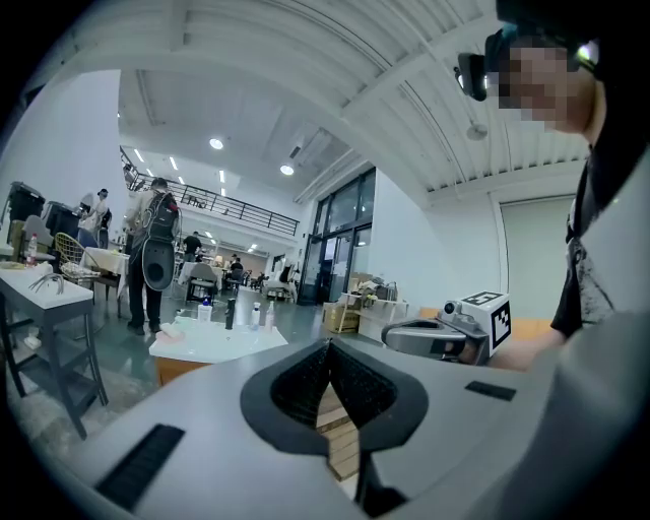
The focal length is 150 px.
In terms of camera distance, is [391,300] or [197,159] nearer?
[391,300]

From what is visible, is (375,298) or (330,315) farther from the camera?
(330,315)

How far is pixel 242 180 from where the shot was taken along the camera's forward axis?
606.1 centimetres

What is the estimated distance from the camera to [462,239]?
1.756 m

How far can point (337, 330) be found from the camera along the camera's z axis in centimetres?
258.9

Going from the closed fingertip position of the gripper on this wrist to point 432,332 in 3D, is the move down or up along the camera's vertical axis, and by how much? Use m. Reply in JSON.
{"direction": "down", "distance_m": 0.027}

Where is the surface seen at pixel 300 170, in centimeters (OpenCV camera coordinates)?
(-111.1, -386.5, 574.9)

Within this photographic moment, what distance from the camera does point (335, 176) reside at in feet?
16.620

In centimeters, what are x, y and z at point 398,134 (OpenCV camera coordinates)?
(82.2, -148.3, 136.8)

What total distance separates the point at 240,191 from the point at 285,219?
2480 millimetres

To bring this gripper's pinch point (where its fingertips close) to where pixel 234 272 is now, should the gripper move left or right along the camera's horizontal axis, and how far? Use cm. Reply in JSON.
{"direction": "left", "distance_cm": 317.8}

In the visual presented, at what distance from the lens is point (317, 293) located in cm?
513.9

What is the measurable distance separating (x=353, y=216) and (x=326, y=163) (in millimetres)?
2653

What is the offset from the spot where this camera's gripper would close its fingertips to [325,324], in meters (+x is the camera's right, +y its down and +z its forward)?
(-0.037, 1.106, 2.693)

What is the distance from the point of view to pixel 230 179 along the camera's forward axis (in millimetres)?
6193

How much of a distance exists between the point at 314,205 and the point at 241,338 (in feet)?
20.894

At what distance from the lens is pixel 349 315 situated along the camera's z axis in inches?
107.68

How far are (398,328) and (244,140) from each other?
7.098 metres

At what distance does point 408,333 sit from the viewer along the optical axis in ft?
0.510

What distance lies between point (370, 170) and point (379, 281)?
372.8 centimetres

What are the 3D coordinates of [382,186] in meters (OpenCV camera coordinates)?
(1.281, -1.788, 3.238)

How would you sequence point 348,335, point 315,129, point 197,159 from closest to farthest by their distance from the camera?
point 348,335 → point 315,129 → point 197,159

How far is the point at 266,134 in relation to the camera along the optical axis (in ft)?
13.858

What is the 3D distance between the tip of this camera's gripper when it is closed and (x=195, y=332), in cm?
85.9

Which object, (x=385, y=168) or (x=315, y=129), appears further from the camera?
(x=315, y=129)

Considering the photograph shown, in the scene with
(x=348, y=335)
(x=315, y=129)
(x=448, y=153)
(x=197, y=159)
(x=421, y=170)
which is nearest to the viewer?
(x=448, y=153)

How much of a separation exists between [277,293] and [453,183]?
5345 millimetres
